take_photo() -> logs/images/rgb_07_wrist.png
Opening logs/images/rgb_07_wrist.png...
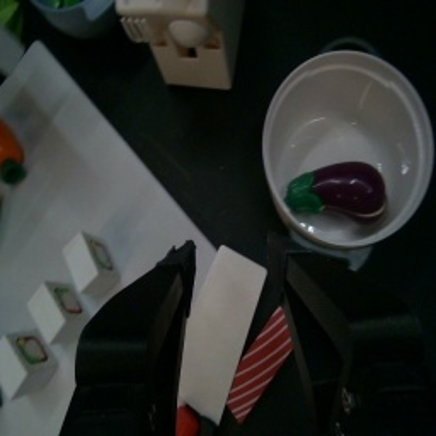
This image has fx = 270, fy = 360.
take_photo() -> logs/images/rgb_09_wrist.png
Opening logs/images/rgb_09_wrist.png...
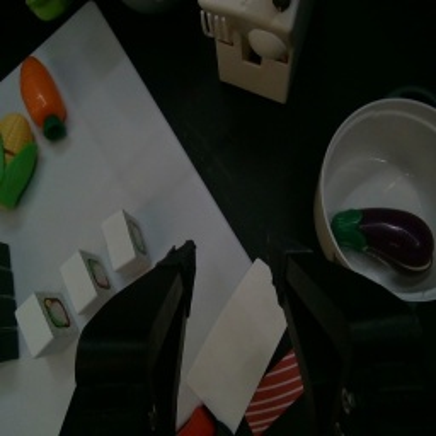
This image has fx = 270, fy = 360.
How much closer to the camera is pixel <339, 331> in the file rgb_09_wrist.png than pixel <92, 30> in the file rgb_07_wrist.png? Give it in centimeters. 20.2 centimeters
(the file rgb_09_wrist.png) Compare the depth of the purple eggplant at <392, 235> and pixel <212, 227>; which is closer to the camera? The purple eggplant at <392, 235>
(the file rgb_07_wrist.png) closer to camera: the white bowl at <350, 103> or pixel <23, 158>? The white bowl at <350, 103>
